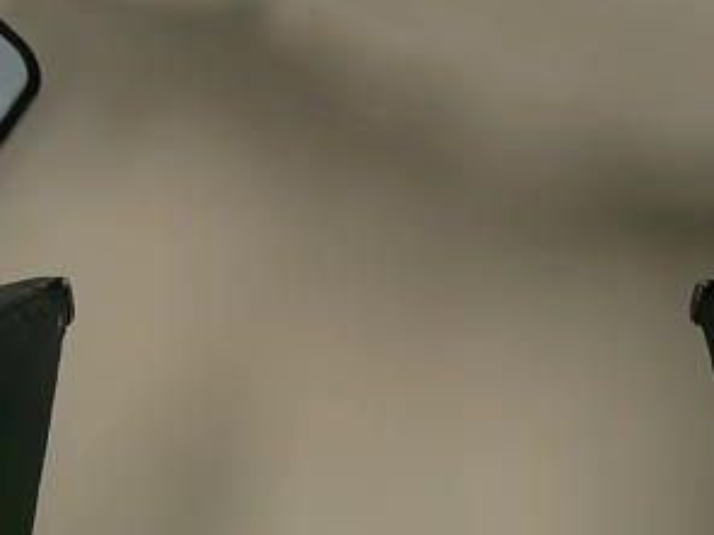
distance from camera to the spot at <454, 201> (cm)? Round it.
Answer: 28 cm
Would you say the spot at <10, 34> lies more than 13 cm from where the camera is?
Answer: yep
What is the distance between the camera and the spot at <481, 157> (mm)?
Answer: 290 mm
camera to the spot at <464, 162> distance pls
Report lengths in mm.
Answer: 288 mm
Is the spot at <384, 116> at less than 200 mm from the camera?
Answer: nope
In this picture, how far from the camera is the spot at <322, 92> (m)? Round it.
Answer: 0.29 m
